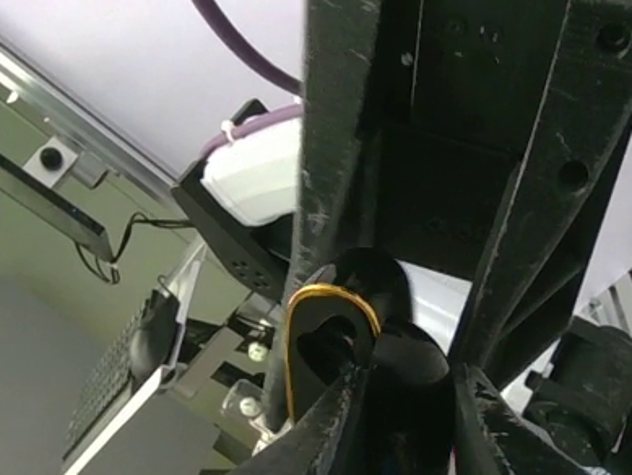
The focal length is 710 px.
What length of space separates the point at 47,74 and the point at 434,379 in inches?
30.81

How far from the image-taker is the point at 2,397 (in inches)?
94.21

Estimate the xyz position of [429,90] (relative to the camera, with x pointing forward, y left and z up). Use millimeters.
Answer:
(191, -31, 40)

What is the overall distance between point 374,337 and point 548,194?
0.06 metres

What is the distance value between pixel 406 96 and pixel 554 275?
6.5 cm

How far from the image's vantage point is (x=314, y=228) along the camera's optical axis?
18.2 centimetres

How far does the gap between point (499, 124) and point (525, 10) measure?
0.03 m

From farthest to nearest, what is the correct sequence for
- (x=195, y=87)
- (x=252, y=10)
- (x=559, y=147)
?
(x=195, y=87), (x=252, y=10), (x=559, y=147)

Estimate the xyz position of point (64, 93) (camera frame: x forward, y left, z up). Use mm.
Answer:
(823, 270, 155)

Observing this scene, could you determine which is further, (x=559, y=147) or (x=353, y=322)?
(x=559, y=147)

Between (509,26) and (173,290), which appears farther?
(173,290)

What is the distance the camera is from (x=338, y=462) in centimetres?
10.1

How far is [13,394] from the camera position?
2.43 meters

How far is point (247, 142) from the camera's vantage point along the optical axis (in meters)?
0.46

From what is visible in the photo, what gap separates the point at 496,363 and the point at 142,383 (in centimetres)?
60.0

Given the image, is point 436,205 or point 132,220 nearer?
point 436,205

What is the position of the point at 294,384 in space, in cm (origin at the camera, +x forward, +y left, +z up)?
(15.4, 0.4, -3.2)

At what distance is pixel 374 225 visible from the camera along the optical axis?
0.699ft

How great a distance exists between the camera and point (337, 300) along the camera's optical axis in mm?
143

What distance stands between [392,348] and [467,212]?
0.258 feet

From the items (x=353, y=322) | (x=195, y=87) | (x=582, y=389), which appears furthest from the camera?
(x=195, y=87)

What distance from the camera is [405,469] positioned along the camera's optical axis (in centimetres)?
13.2

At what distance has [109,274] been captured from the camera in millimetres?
1010
